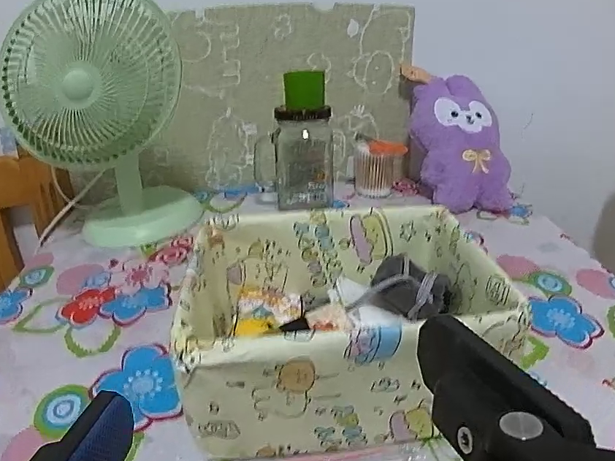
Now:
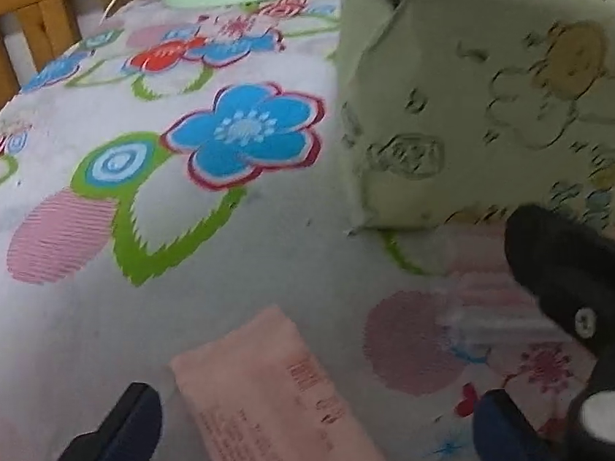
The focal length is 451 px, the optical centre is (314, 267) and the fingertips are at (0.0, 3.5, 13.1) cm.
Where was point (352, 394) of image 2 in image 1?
out of view
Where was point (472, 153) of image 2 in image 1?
[254, 425]
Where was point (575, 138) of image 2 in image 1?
[315, 407]
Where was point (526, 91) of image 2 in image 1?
[274, 394]
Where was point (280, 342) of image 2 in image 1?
out of view
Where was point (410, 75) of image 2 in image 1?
[206, 397]
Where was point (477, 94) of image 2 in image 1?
[245, 400]
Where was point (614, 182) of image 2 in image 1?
[358, 421]
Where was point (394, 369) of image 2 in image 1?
out of view
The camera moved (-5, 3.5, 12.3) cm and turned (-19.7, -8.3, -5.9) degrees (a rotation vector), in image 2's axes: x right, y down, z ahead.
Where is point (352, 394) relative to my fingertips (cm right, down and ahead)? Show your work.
In image 1: out of view, so can't triangulate
Depth by eye ≈ 12.6 cm
Right of the camera = (x - centre x) * depth / focal length = (352 - 314) * 12.6 / 451 = 1.1 cm
Down from the camera = (y - centre y) * depth / focal length = (394 - 267) * 12.6 / 451 = 3.5 cm
From the fingertips = (right, down, depth) - fingertips = (1.1, 3.5, 12.6) - (0.0, 3.5, 13.1) = (1.1, 0.0, -0.5) cm
Would closing now pinch that exact spot? yes
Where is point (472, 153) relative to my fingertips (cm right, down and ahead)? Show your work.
In image 1: (254, 425)
Lens distortion: too large to triangulate
Depth by eye ≈ 12.9 cm
Right of the camera ≈ 4.8 cm
Down from the camera ≈ -3.5 cm
From the fingertips = (right, down, depth) - fingertips = (4.8, -3.5, 12.9) - (0.0, 3.5, 13.1) = (4.8, -7.0, -0.2) cm
Would closing now pinch that exact spot? no
